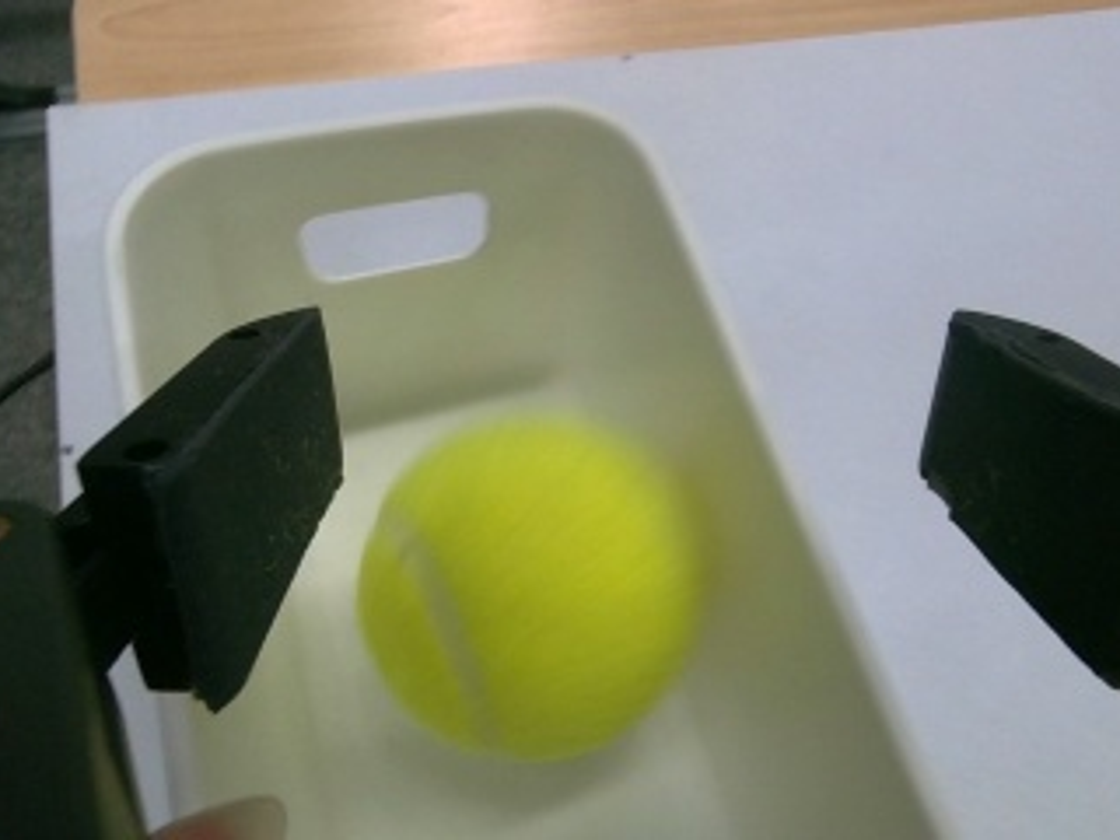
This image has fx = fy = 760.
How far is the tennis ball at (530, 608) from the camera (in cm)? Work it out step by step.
Real size ≈ 6.5 cm
Edge pixels: (530, 418), (530, 757)
Size in pixels = 757 − 418 = 339 px
Depth = focal length × real size ÷ size in pixels = 760 × 6.5 ÷ 339 = 14.6 cm
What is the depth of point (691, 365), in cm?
15.5
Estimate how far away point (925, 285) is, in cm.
26.4
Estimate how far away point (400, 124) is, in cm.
14.5
